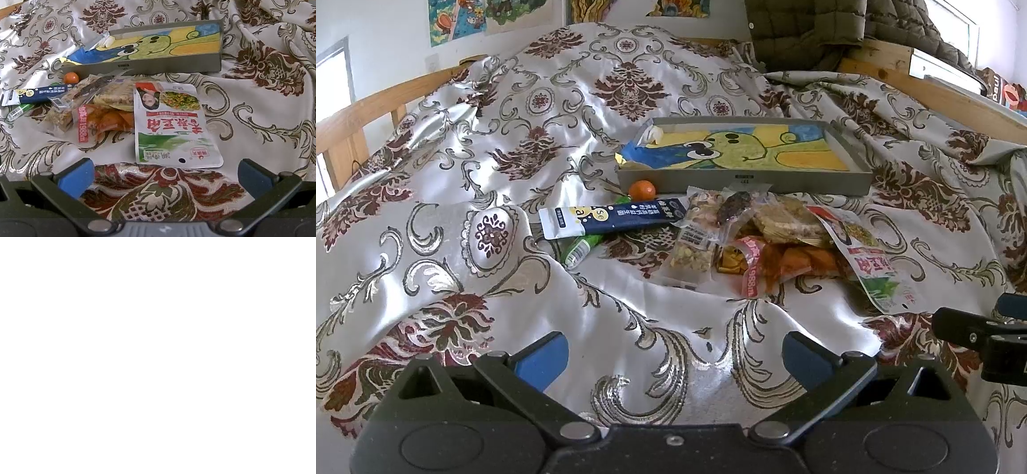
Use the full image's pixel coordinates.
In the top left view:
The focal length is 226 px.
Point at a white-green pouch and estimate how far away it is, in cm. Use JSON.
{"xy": [170, 125], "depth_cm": 27.5}
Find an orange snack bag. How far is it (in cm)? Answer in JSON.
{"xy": [102, 121], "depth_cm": 30.7}
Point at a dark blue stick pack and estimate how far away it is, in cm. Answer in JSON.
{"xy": [34, 94], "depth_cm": 37.1}
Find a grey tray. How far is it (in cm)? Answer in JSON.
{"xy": [169, 65], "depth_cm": 40.3}
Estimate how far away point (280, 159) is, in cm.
21.8
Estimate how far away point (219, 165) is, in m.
0.24
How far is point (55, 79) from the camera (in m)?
0.49
